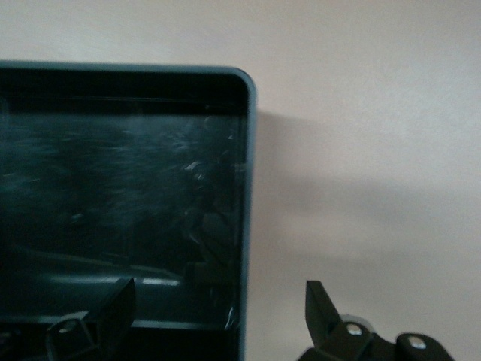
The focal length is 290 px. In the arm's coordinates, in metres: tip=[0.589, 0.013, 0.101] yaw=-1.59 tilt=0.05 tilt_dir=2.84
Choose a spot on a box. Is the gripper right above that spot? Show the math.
Box: at (125, 161)
Where the gripper would land: (231, 225)
Error right in the image: about -0.095 m
Error up in the image: about 0.062 m
Image right, in the arm's axes = (cos(yaw), sin(yaw)) = (cos(-1.59), sin(-1.59)) = (-0.019, -1.000)
Image up, in the arm's axes = (-sin(yaw), cos(yaw)) = (1.000, -0.019)
Move = error right * image right + error up * image up = -0.095 * (-0.019, -1.000) + 0.062 * (1.000, -0.019) = (0.064, 0.094) m
Goal = tip + move = (0.589, 0.013) + (0.064, 0.094) = (0.653, 0.107) m
Length of the move = sqrt(0.064^2 + 0.094^2) = 0.114 m
Lined up (within 0.02 m)? 0.114 >= 0.02, so no
